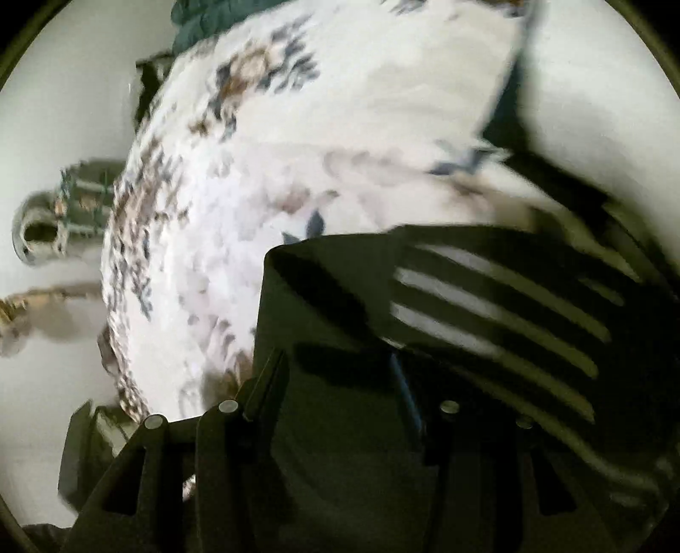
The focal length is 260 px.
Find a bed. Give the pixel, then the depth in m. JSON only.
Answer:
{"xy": [212, 212], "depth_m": 0.191}

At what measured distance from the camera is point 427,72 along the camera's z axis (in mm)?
116

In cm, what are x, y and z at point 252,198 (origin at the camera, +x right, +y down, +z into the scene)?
(-6.4, -6.2, 17.1)

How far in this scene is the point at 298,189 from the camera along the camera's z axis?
6.04 inches

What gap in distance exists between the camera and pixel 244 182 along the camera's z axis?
176mm

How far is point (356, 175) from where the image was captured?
5.38 inches

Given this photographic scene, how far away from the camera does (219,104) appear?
208mm

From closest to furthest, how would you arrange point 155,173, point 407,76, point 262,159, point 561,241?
1. point 561,241
2. point 407,76
3. point 262,159
4. point 155,173

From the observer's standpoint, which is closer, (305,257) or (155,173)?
(305,257)

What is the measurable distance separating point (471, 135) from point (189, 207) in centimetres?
23.5

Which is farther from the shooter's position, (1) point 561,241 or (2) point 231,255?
(2) point 231,255

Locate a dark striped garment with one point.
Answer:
(488,306)

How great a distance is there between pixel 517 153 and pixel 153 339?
367mm

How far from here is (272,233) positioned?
0.161 metres

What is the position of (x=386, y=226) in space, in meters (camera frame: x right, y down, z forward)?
(0.022, -0.029, 0.128)

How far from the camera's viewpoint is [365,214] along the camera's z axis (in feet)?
0.437

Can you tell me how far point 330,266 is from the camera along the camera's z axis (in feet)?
0.460

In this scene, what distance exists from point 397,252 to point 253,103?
0.624 feet

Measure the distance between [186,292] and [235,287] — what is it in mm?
70
